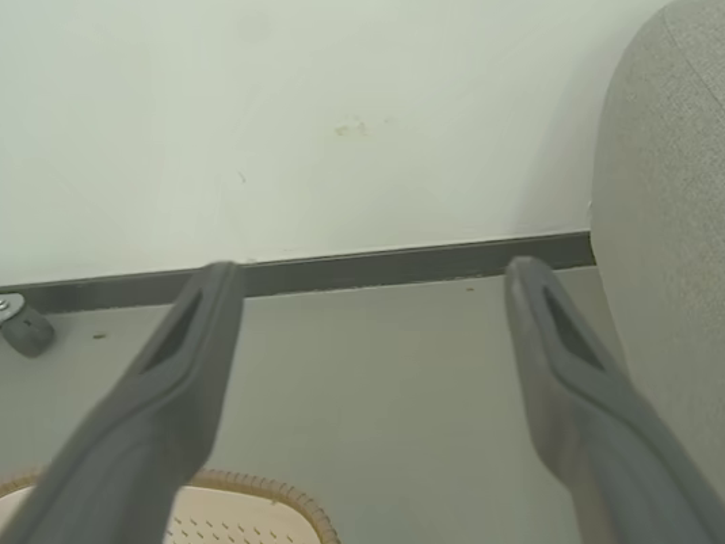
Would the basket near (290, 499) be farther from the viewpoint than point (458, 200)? no
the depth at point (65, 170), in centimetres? 70.3 centimetres
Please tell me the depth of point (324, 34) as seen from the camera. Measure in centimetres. 57.4 centimetres
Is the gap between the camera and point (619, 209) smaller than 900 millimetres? yes
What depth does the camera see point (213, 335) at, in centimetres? 9.3 centimetres
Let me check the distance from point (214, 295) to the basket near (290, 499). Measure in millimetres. 339 millimetres
